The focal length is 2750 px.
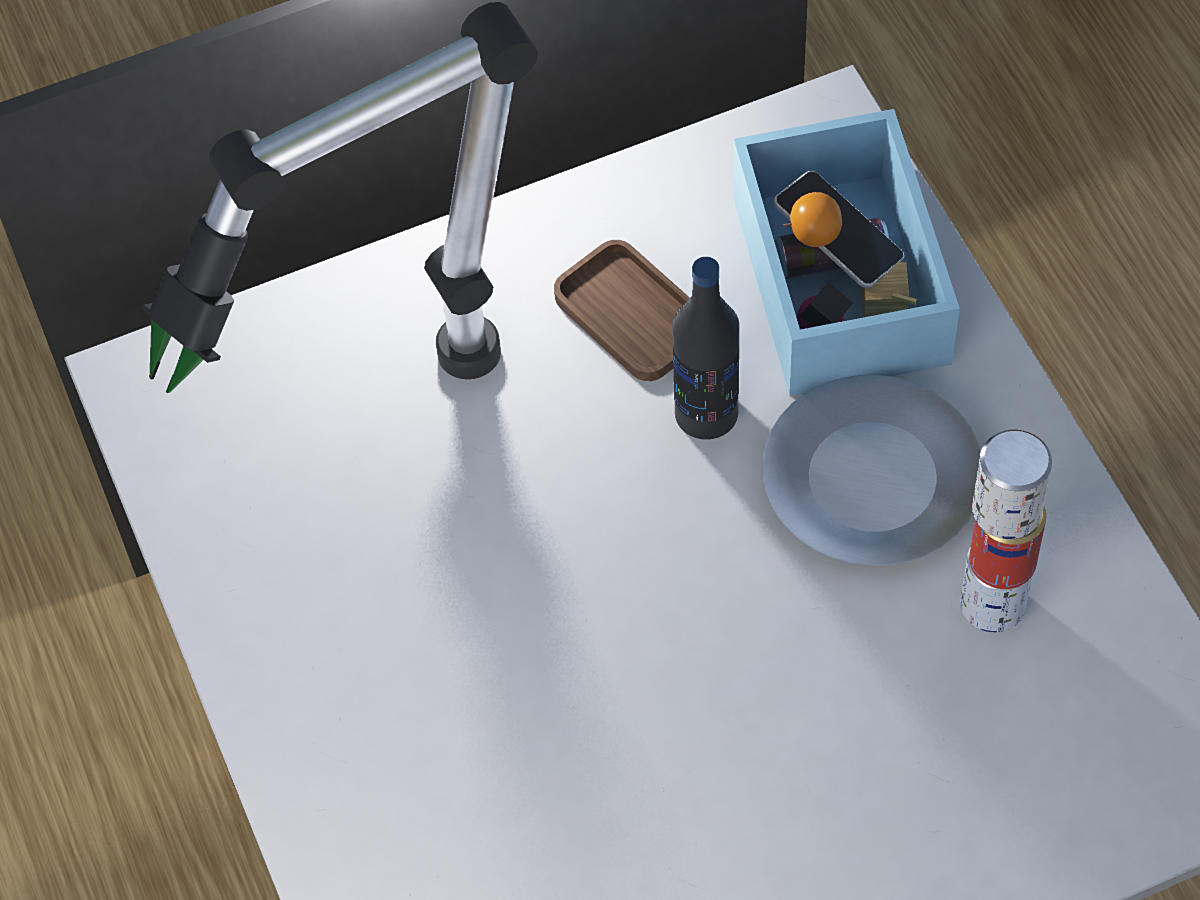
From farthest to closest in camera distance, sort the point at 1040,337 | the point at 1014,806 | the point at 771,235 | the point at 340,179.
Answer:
1. the point at 1040,337
2. the point at 340,179
3. the point at 771,235
4. the point at 1014,806

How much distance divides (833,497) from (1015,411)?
249 millimetres

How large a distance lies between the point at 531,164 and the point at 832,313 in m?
0.630

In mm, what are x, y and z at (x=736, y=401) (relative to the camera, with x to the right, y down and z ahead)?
(160, -57, 3227)

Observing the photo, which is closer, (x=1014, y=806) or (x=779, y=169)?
(x=1014, y=806)

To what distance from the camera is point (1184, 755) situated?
3.025 m

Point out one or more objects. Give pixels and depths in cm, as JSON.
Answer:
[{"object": "can", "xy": [1011, 484], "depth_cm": 282.9}, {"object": "block", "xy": [826, 307], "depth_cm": 323.1}]

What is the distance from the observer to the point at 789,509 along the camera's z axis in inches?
125.34

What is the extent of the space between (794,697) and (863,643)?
10.4 centimetres

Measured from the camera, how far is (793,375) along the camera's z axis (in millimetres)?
3246

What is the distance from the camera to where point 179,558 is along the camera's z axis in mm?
3198

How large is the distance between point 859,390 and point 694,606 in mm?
342

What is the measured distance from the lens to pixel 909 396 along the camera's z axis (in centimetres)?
325.7

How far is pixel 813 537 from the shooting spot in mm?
3162

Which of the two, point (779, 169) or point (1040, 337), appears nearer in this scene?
point (779, 169)

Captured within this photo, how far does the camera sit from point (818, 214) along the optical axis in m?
3.241

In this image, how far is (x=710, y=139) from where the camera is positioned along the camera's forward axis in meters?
3.484

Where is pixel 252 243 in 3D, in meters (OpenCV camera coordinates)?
(-0.452, -0.269, 3.581)
